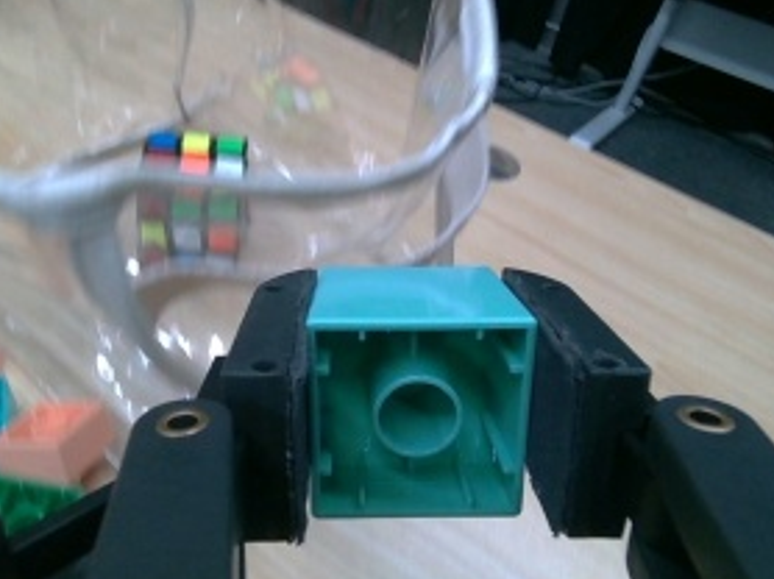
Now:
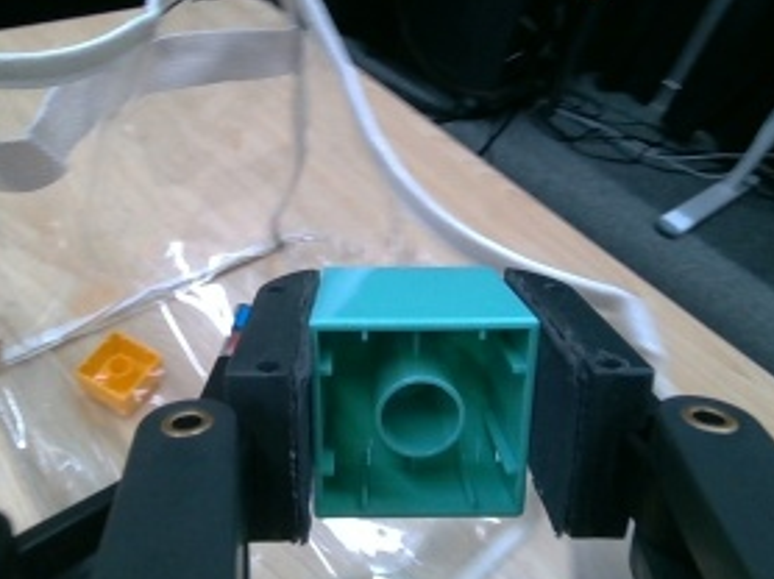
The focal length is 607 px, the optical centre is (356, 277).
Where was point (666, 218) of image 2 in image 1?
[570, 143]
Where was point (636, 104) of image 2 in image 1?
[525, 49]
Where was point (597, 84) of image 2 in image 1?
hidden
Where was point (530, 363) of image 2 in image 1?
on the gripper
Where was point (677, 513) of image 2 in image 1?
on the gripper
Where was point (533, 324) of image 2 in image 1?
on the gripper
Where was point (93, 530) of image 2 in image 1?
on the gripper
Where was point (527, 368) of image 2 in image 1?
on the gripper
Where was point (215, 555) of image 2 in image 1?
on the gripper
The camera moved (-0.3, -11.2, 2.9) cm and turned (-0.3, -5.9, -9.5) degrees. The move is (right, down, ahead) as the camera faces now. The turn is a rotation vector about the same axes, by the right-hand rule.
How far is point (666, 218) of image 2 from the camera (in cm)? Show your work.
Match in image 1: (570, 143)
Lens distortion: small
Corrected for the turn = (570, 143) rotated by (0.3, 5.9, 9.5) degrees = (664, 178)
Parallax in y = 178 - 218 = -40 px
Pixels from centre = 178 - 277 = -99 px
Depth = (focal length · move down - pixels from centre · move ahead) / parallax = (607 · (-11.2) - (-99) · 2.9) / (-40) = (-6798.4 - (-287.1)) / (-40) = -6511.3 / (-40) = 162.8 cm
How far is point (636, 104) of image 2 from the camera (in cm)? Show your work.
Match in image 1: (525, 49)
Lens distortion: small
Corrected for the turn = (525, 49) rotated by (0.3, 5.9, 9.5) degrees = (632, 74)
Parallax in y = 74 - 104 = -30 px
Pixels from centre = 74 - 277 = -203 px
Depth = (focal length · move down - pixels from centre · move ahead) / parallax = (607 · (-11.2) - (-203) · 2.9) / (-30) = (-6798.4 - (-588.7)) / (-30) = -6209.7 / (-30) = 207.0 cm
